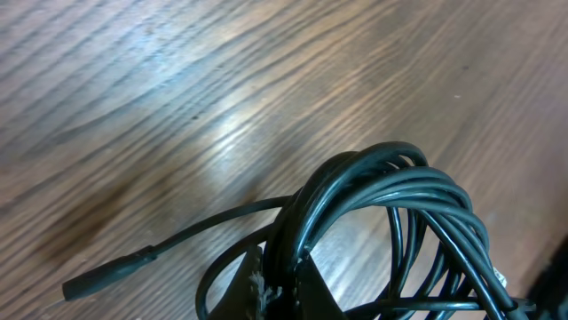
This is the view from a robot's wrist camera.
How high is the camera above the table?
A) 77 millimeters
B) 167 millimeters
B
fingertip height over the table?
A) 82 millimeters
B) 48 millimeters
A
